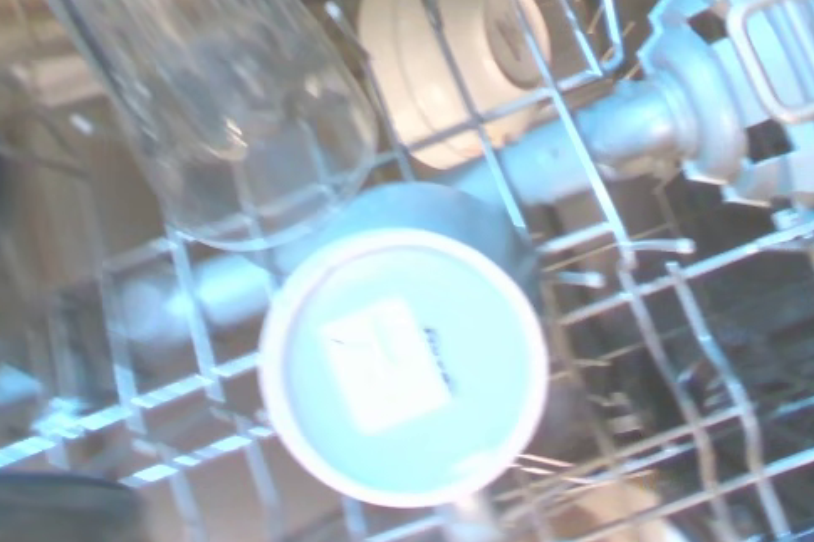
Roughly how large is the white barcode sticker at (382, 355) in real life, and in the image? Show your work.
Real size ≈ 3.2 cm
Edges: (364, 309), (408, 420)
Apparent size = sqrt((408 - 364)^2 + (420 - 309)^2) = 119 px
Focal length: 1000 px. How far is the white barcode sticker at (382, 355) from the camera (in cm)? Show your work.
Distance = focal length * real size / apparent size = 1000 * 3.2 / 119 = 26.9 cm
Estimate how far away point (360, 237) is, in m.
0.271
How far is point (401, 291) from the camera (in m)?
0.273
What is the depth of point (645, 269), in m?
0.391
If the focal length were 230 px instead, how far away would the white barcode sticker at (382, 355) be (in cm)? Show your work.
Distance = focal length * real size / apparent size = 230 * 3.2 / 119 = 6.2 cm
